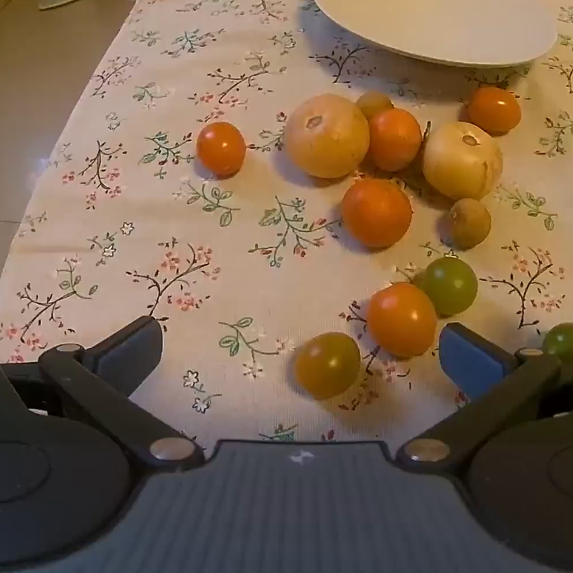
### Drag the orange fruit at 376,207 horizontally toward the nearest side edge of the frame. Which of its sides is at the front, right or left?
right

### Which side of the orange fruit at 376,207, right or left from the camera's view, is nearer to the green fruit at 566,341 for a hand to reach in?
right

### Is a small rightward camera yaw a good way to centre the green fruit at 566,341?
yes

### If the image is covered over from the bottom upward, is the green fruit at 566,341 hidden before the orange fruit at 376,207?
yes

